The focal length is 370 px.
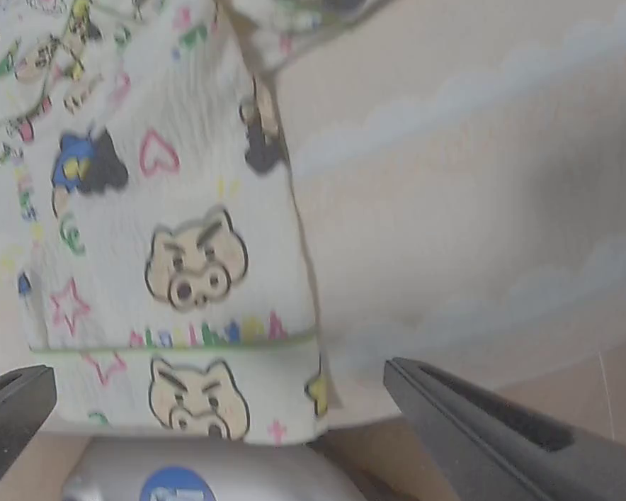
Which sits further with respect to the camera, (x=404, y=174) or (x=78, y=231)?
(x=78, y=231)

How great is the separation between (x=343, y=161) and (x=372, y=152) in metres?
0.01

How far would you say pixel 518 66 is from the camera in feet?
0.42

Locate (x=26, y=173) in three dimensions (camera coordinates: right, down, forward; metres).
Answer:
(-0.177, -0.043, 0.179)

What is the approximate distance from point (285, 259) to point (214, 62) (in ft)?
0.28

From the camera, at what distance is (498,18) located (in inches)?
5.14

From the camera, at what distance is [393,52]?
14.0cm

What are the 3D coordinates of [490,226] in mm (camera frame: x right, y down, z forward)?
(62, -7, 127)

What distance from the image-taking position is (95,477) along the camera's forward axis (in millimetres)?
339

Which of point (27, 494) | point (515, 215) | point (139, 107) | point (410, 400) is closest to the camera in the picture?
point (410, 400)

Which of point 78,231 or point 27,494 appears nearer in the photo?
point 78,231

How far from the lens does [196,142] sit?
0.470ft

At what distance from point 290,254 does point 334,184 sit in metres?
0.03

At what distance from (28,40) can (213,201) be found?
261 millimetres

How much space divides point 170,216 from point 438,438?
0.12 metres

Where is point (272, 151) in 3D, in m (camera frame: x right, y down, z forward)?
(-0.015, -0.040, 0.145)

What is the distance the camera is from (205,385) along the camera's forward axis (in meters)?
0.14

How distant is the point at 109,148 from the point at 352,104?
0.11 metres

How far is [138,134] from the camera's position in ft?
0.49

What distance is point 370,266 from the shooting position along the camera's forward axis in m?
0.14

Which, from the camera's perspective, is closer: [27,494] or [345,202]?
[345,202]

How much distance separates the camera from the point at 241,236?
144 mm

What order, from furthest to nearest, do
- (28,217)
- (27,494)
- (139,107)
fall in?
(27,494)
(28,217)
(139,107)
